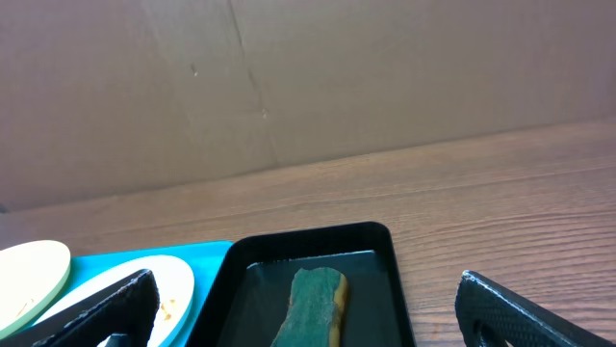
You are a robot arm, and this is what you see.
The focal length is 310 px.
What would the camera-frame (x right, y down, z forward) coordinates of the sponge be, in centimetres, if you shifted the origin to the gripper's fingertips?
(1.4, 7.4, 20.5)

